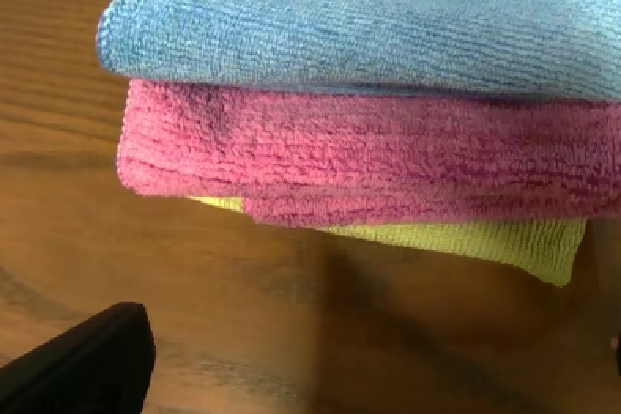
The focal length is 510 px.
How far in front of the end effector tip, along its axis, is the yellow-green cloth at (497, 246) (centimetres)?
6.3cm along the approach axis.
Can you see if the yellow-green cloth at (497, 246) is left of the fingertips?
no
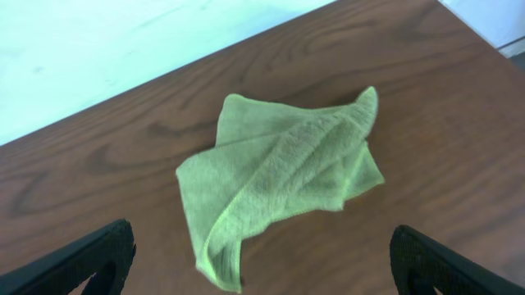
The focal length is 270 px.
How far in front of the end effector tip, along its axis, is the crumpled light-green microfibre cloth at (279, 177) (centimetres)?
11.3cm along the approach axis.
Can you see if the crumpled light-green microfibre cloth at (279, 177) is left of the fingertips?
no
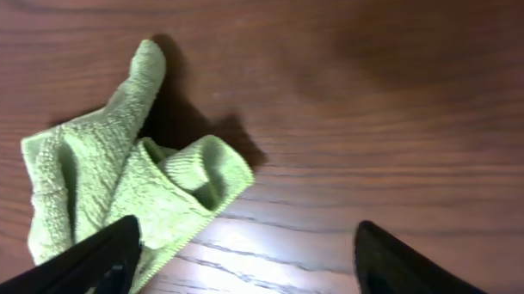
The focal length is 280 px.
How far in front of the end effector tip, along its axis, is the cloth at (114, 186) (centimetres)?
7.0cm along the approach axis.
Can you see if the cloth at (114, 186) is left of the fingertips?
yes
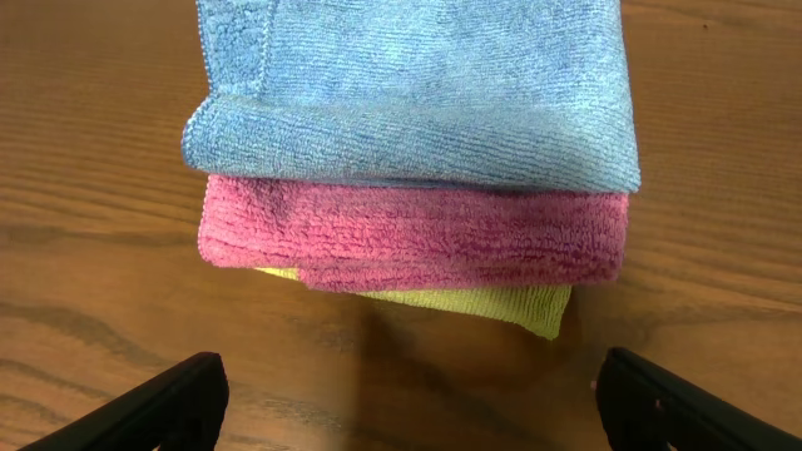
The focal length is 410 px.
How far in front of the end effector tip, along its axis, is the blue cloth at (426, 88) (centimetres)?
8.0cm along the approach axis.
